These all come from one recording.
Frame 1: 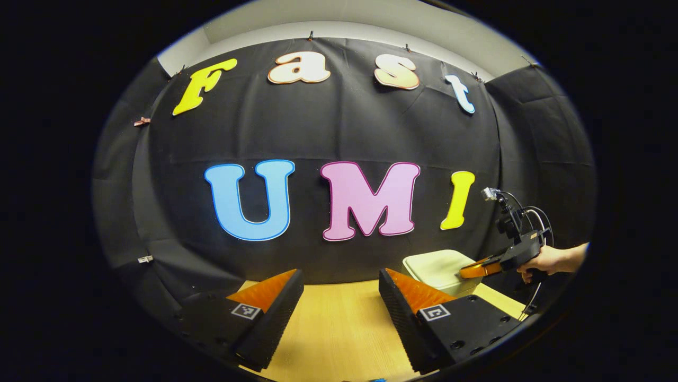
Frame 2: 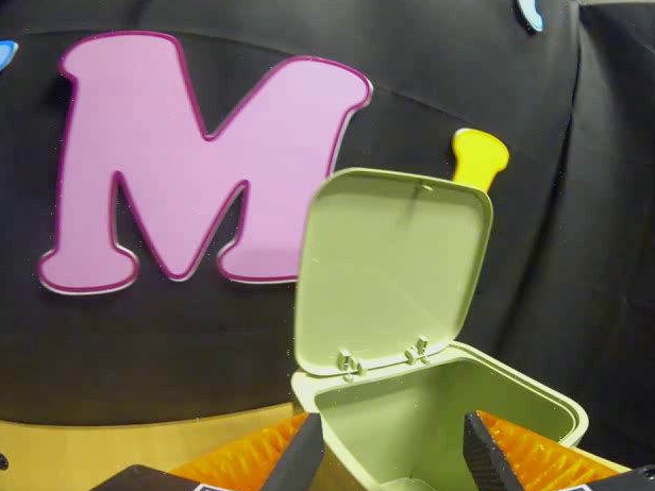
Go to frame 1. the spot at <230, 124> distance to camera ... 0.433 metres.
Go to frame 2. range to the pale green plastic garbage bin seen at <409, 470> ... 0.385 metres.
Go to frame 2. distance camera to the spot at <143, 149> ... 0.279 metres.
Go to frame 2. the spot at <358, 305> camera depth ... 0.281 metres.
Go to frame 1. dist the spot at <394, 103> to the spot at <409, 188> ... 0.357 metres.
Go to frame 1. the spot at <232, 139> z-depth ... 0.443 metres.
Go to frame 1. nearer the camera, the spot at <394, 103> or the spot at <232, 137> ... The spot at <232, 137>.
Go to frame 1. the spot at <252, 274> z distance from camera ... 0.550 metres.
